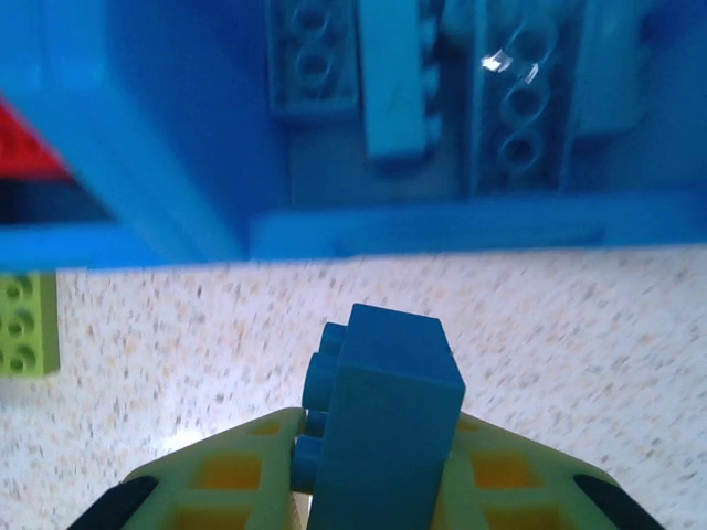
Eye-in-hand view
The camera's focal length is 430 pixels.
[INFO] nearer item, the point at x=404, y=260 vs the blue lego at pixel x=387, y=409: The blue lego at pixel x=387, y=409.
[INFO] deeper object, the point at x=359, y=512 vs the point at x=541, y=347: The point at x=541, y=347.
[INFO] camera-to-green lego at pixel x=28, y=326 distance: 7.4 inches.
